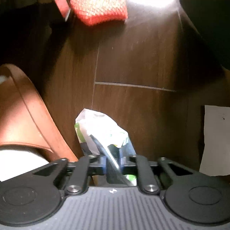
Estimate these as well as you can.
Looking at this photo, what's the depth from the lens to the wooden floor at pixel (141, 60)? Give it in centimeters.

around 18 cm

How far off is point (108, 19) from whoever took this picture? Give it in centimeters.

around 18 cm

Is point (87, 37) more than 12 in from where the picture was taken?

nope

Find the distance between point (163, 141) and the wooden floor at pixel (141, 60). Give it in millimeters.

around 125 mm

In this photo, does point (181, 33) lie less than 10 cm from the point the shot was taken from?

nope

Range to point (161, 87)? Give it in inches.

around 7 in

